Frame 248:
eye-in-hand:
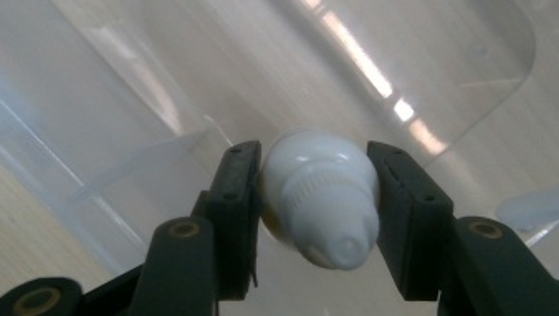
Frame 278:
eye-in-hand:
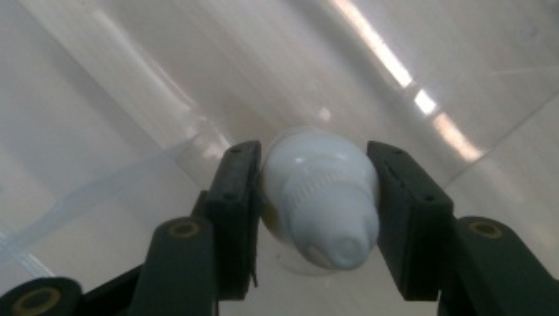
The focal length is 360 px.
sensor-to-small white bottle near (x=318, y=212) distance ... 7.3 centimetres
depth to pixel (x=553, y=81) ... 15.3 centimetres
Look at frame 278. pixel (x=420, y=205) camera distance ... 7.3 centimetres
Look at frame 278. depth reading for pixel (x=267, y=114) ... 16.2 centimetres
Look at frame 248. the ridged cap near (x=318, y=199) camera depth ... 7.5 centimetres
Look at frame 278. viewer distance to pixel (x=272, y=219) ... 8.7 centimetres
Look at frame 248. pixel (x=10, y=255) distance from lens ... 21.1 centimetres
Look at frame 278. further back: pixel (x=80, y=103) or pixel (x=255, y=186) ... Pixel (x=80, y=103)
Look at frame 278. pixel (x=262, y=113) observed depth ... 16.2 centimetres
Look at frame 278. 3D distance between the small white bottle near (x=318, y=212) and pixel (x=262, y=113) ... 9.6 centimetres
